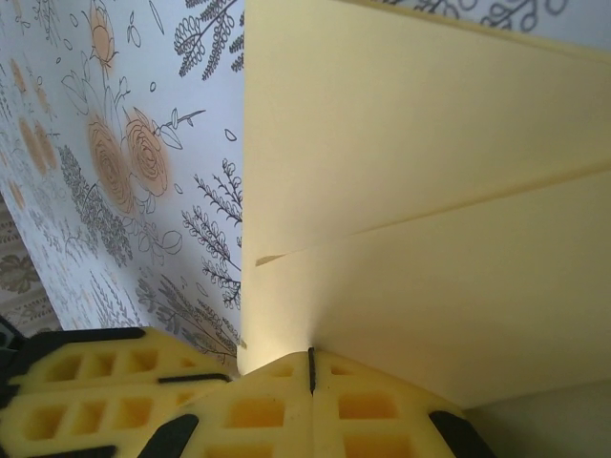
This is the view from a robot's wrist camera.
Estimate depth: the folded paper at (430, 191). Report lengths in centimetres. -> 5.6 cm
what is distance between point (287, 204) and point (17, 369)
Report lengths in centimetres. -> 10.9 cm
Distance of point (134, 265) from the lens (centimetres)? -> 18.0 cm
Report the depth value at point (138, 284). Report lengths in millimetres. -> 185 mm
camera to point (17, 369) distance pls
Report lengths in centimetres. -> 11.8 cm
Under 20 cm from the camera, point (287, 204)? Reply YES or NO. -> YES
